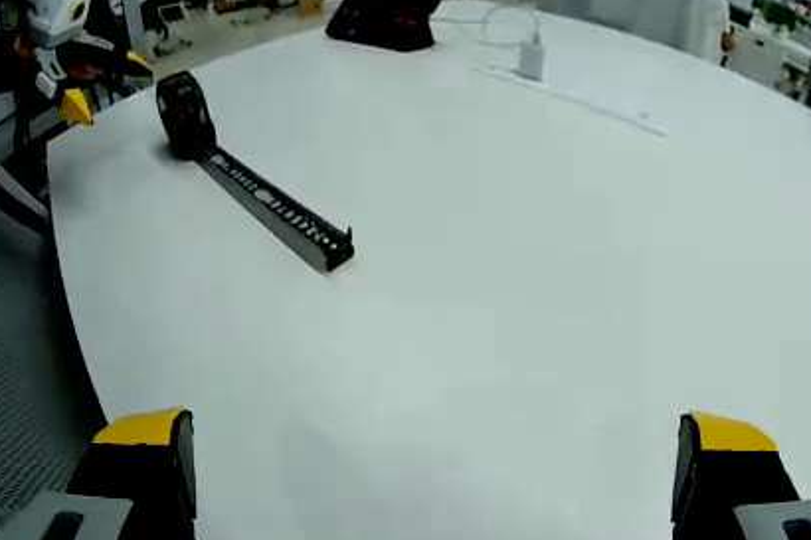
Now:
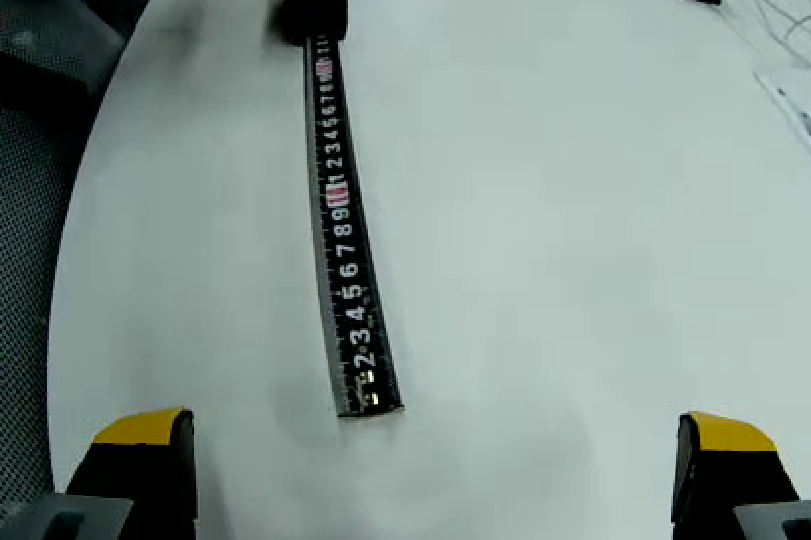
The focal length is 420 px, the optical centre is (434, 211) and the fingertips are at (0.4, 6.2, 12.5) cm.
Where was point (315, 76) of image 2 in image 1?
[218, 166]
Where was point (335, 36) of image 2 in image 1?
[215, 141]
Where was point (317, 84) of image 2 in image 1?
[223, 170]
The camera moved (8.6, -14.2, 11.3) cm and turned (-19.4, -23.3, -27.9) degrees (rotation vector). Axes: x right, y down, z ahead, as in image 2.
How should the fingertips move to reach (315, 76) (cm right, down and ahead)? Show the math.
Same point in image 1: (218, 166)
Lens distortion: too large to triangulate
Estimated depth ≈ 23.1 cm
Right of the camera ≈ -7.0 cm
Down from the camera ≈ -8.0 cm
From the fingertips = (right, down, depth) − fingertips = (-7.0, -8.0, 23.1) − (0.4, 6.2, 12.5) = (-7.4, -14.2, 10.6) cm
Between the fingers? no
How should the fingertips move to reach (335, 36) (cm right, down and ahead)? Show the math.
Same point in image 1: (215, 141)
Lens distortion: too large to triangulate
Estimated depth ≈ 25.5 cm
Right of the camera ≈ -6.5 cm
Down from the camera ≈ -11.6 cm
From the fingertips = (right, down, depth) − fingertips = (-6.5, -11.6, 25.5) − (0.4, 6.2, 12.5) = (-6.9, -17.8, 13.0) cm
Between the fingers? no
